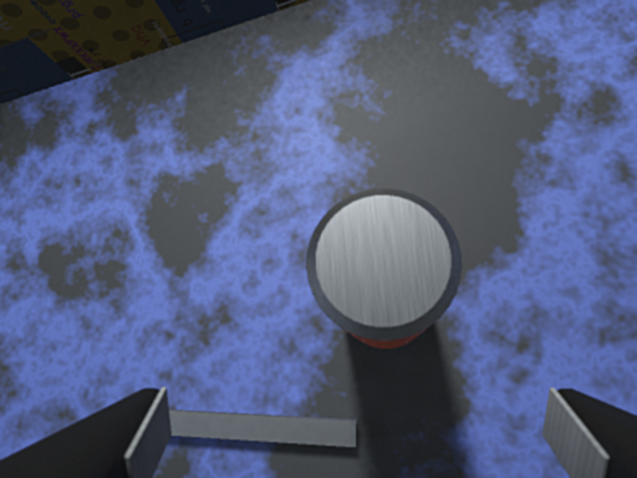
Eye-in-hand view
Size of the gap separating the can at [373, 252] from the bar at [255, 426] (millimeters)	42
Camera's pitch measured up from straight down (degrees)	16
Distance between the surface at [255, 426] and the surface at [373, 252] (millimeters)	163
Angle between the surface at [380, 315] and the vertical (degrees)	90
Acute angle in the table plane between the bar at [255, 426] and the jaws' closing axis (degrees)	2
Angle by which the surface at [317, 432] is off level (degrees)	0
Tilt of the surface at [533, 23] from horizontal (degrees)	0
